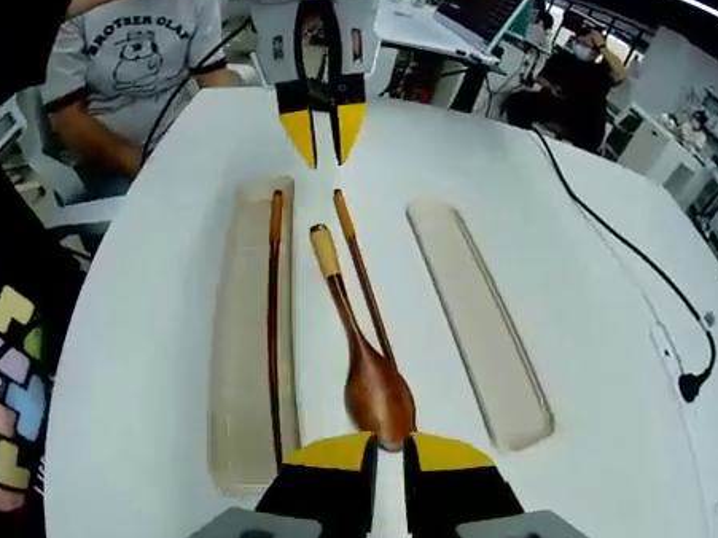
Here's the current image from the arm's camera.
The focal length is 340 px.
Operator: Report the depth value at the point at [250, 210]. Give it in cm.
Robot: 27.7 cm.
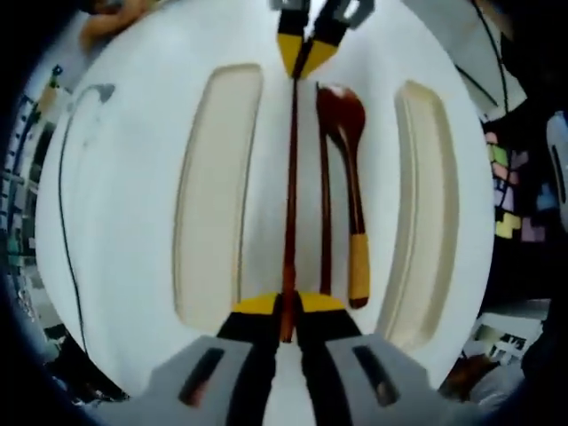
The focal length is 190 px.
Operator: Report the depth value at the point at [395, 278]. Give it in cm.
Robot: 11.8 cm.
